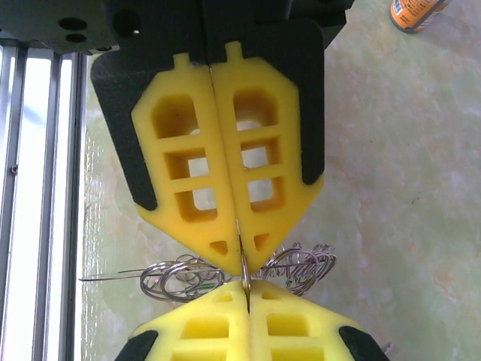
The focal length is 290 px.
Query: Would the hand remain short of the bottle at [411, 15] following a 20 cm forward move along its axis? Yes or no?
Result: yes
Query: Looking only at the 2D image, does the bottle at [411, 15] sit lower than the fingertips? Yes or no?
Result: no
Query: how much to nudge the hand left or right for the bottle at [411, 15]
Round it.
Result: right by 20 cm
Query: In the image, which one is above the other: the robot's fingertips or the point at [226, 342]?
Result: the robot's fingertips
